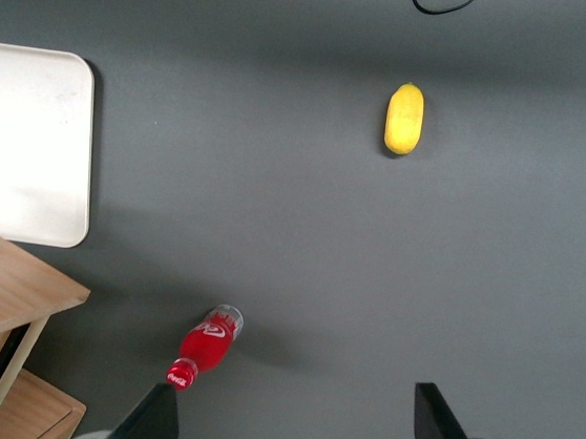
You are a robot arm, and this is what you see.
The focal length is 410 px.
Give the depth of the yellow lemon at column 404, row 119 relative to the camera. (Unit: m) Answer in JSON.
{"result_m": 0.510}

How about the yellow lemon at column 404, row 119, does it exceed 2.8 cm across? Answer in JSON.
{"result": true}

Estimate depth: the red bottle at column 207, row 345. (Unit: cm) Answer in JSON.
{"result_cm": 47.8}

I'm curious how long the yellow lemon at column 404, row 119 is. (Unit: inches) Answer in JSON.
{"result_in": 3.5}

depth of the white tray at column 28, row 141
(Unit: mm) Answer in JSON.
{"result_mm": 569}

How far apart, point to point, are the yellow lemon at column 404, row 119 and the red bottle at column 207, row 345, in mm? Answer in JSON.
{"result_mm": 369}

